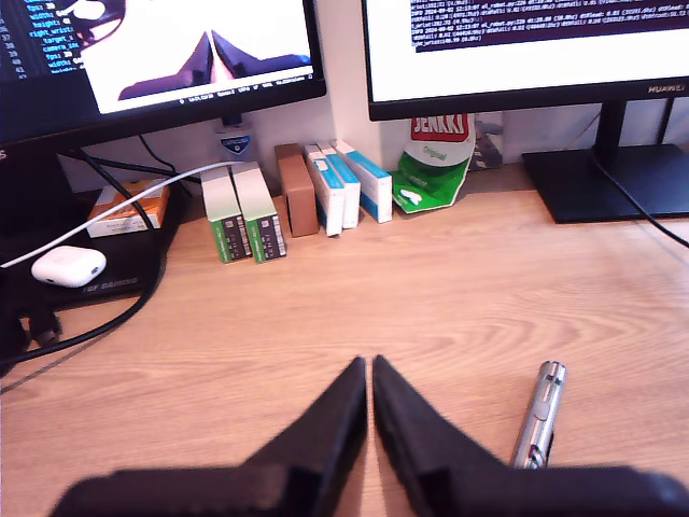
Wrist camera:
1. Determine the distance from the spot at pixel (312,68) to the spot at pixel (564,26). Report lengths in centimetres. Answer in JSON.
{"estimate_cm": 25}
2. How far apart are the spot at pixel (37,411) and the spot at pixel (14,320) in real space, point to point, in centimetres? Answer in JSON.
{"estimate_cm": 11}
3. If you measured straight from the spot at pixel (80,385) to the spot at pixel (381,119) with a ruler, what would you get, in centimetres? Answer in JSON.
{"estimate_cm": 36}
4. what depth is the spot at pixel (80,385) at
Report lengths in centimetres. Answer in JSON.
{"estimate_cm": 37}
